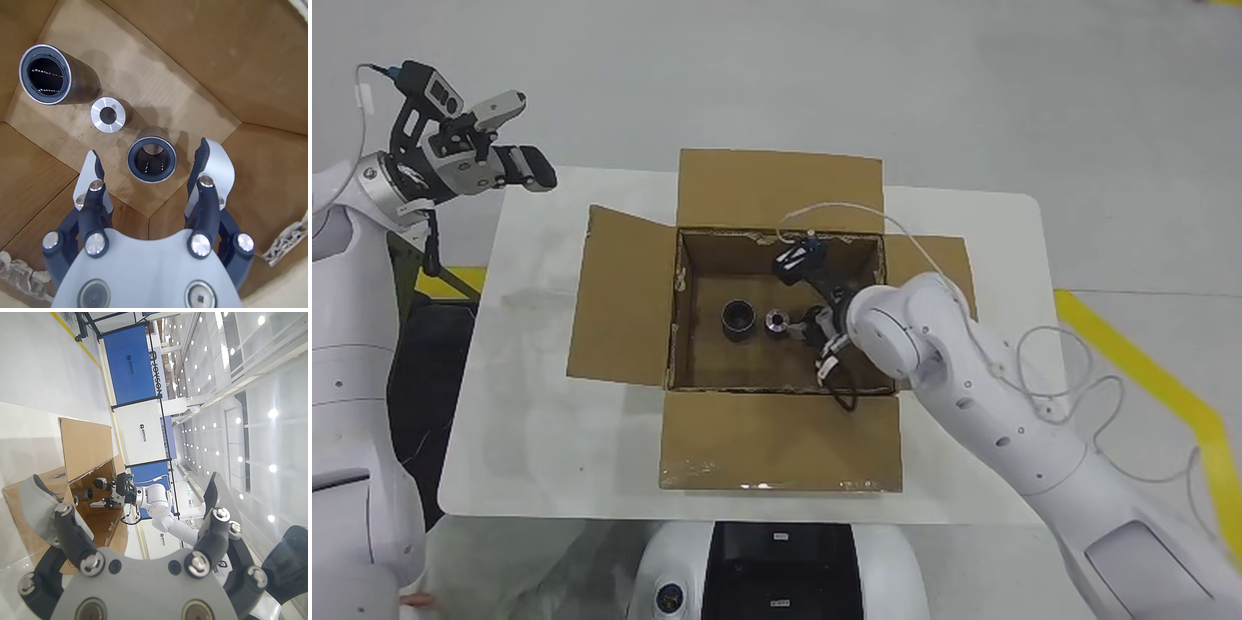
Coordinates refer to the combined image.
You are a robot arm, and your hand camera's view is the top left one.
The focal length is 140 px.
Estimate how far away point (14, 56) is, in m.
0.156
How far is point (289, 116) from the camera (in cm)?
9.7
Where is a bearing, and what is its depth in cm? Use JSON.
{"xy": [152, 173], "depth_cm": 14.6}
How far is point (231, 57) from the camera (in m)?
0.091
